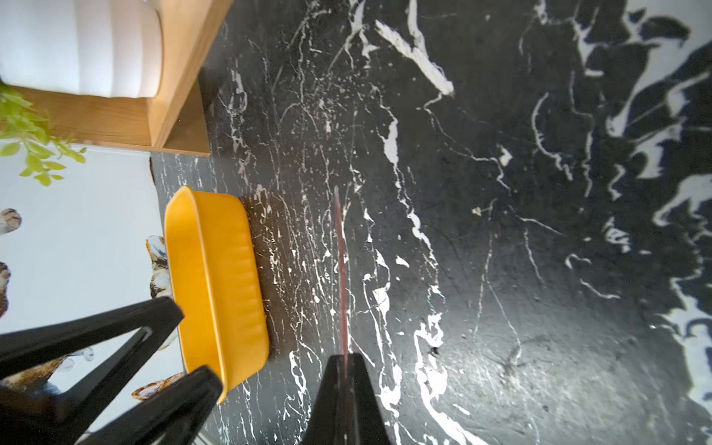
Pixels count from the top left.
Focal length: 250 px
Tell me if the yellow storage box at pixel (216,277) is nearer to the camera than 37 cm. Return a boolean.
True
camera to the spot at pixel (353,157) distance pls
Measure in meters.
~0.204 m
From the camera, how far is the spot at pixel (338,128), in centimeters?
~21.4 cm
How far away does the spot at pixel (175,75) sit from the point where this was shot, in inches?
~10.5 in
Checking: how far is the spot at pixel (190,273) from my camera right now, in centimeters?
~40.8 cm
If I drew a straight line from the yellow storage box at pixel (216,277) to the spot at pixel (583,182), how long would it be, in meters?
~0.315 m
